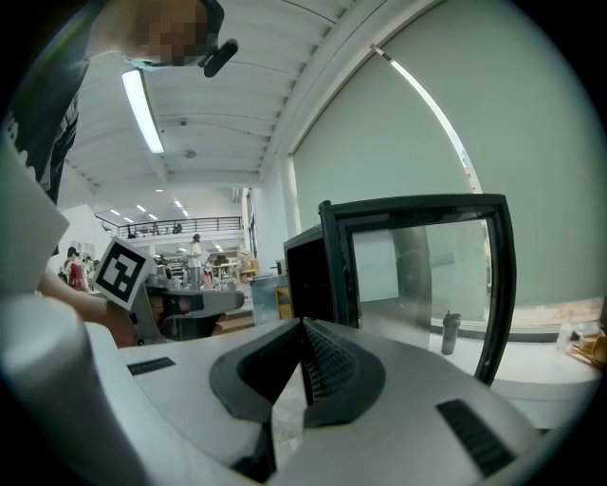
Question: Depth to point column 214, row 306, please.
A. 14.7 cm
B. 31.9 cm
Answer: A

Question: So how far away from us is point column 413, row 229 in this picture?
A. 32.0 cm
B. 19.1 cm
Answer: B

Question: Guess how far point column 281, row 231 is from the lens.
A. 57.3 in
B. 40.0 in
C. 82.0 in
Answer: C

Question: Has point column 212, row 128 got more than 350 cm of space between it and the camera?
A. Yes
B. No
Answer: B

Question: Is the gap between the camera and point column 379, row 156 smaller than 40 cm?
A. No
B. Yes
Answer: A

